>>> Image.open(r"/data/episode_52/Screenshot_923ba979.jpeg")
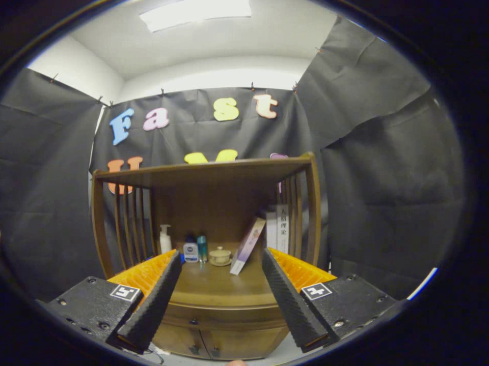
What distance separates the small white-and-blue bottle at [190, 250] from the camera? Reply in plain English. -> Roughly 0.591 m.
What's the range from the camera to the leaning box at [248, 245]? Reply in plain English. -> I'd say 0.490 m.
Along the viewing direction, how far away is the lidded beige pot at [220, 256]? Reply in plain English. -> 0.553 m from the camera.
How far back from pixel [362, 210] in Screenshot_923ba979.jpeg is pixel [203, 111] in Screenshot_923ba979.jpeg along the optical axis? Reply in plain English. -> Just about 0.475 m.
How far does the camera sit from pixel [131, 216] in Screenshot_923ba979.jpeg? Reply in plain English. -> Roughly 0.490 m.
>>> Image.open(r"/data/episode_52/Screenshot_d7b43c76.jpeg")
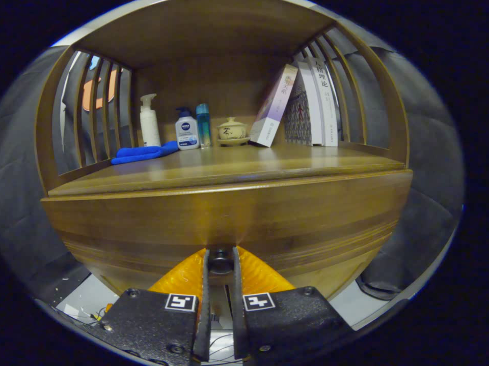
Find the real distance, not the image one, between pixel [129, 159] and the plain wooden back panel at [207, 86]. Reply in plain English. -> Somewhere around 0.321 m.
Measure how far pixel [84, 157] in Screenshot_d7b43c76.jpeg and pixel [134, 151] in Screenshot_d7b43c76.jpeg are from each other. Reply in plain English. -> roughly 0.123 m
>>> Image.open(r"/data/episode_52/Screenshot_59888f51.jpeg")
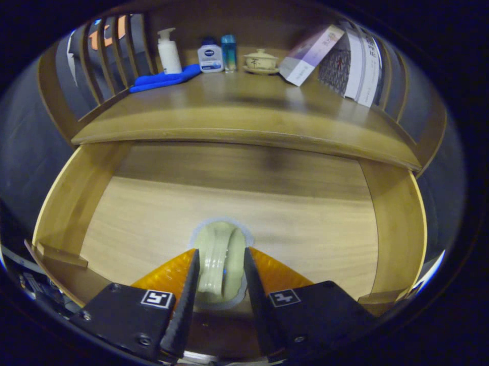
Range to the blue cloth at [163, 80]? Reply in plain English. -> I'd say 0.252 m.
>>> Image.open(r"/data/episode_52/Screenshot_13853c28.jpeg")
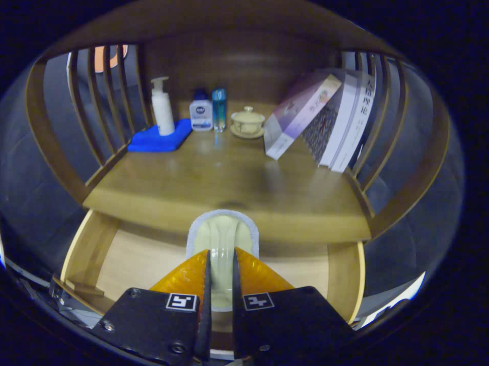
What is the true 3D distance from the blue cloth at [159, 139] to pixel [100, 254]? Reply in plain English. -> I get 0.335 m.
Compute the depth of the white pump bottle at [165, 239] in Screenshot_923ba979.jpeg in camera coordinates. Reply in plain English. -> Somewhere near 0.557 m.
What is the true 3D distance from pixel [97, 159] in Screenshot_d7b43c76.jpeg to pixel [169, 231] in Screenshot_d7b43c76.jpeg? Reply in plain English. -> Looks like 0.286 m.
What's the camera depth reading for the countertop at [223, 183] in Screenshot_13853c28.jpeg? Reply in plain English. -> I'd estimate 0.282 m.
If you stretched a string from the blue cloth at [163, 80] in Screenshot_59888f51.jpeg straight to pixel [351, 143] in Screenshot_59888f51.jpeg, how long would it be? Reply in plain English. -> Close to 0.355 m.
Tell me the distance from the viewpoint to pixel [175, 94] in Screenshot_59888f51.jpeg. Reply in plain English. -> Roughly 0.219 m.
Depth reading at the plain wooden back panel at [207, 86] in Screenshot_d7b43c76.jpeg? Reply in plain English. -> It's 0.404 m away.
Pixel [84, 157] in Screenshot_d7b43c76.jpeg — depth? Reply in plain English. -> Around 0.209 m.
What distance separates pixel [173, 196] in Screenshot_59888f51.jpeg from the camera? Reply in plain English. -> I'd say 0.237 m.
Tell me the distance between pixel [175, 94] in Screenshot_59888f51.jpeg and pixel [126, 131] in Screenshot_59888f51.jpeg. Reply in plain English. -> About 0.124 m.
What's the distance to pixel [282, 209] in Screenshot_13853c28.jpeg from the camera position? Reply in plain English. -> Pixel [282, 209] in Screenshot_13853c28.jpeg sits about 0.248 m away.
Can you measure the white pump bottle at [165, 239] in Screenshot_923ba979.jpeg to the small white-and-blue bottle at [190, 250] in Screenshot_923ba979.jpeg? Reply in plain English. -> Around 0.116 m, point to point.
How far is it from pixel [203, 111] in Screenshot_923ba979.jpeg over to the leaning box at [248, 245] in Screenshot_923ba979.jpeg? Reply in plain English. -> It comes to 1.132 m.
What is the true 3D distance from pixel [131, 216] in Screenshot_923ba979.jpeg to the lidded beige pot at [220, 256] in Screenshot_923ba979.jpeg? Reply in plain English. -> 0.372 m or so.
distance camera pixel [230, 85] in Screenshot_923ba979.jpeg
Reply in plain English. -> Approximately 1.449 m.
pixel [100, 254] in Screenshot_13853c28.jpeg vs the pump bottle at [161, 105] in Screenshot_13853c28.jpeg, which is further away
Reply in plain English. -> the pump bottle at [161, 105] in Screenshot_13853c28.jpeg
